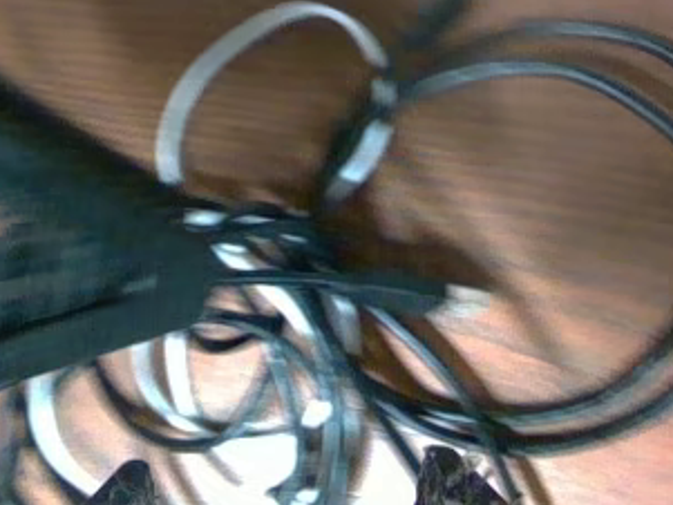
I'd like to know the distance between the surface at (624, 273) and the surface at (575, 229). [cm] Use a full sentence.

Taking depth into account, the surface at (624, 273) and the surface at (575, 229) are 1.8 cm apart.

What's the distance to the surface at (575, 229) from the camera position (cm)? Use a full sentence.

The camera is separated from the surface at (575, 229) by 21.6 cm.

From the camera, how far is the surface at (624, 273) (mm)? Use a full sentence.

Measured from the camera, the surface at (624, 273) is 211 mm away.

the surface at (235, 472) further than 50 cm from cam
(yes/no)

No.

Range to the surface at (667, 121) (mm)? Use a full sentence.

The surface at (667, 121) appears at a camera distance of 212 mm.

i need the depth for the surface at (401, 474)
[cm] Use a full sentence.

The surface at (401, 474) lies at roughly 22.0 cm from the camera.

